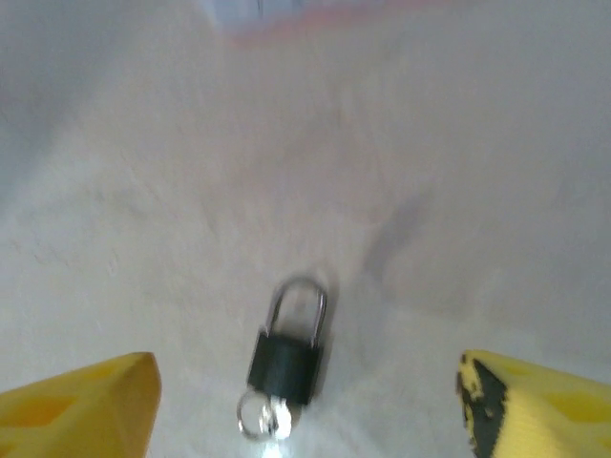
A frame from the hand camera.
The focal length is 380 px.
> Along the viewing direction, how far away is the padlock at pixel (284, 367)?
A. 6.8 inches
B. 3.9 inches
A. 6.8 inches
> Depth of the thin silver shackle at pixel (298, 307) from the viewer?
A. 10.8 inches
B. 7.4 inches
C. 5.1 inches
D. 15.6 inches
B. 7.4 inches
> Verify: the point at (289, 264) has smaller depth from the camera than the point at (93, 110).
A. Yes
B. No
A. Yes
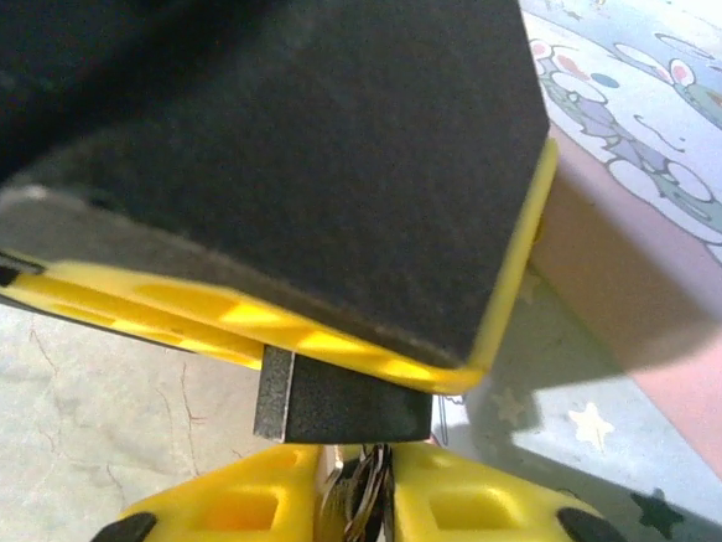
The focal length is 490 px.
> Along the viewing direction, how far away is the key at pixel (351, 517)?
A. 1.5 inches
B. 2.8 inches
B. 2.8 inches
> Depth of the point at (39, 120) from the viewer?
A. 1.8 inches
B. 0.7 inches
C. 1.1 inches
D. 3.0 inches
C. 1.1 inches
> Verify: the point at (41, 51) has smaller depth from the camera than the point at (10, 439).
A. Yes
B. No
A. Yes
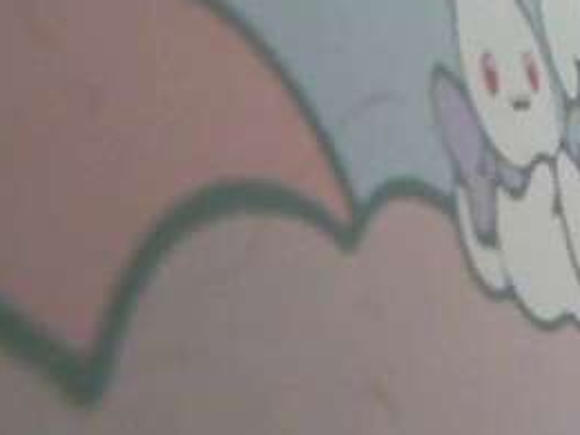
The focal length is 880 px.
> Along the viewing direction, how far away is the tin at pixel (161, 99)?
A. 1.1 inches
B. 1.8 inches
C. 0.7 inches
B. 1.8 inches
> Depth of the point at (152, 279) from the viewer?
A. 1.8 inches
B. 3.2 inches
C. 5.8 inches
A. 1.8 inches
